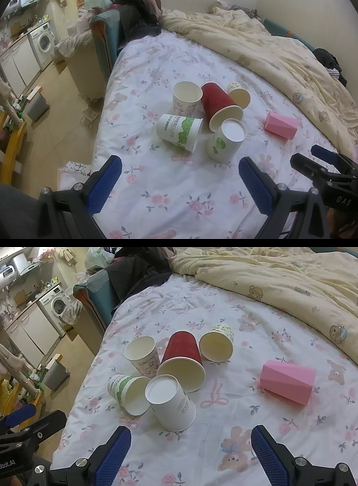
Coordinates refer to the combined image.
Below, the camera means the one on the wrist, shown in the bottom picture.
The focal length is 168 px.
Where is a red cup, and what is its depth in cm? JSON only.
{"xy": [182, 364], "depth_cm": 28.1}
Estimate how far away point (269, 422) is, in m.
0.249
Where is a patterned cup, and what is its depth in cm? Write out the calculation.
Location: (143, 355)
Edges: (134, 367), (155, 346)
Span in pixels = sqrt((155 - 134)^2 + (367 - 346)^2) = 30 px
Actual span ≈ 5.9 cm
Distance = focal length * actual span / span in pixels = 168 * 5.9 / 30 = 33.0 cm
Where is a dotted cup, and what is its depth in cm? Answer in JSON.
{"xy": [218, 342], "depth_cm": 32.4}
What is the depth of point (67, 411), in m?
1.040
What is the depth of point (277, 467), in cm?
7.2
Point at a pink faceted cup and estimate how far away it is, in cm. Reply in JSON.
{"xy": [287, 379], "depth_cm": 23.8}
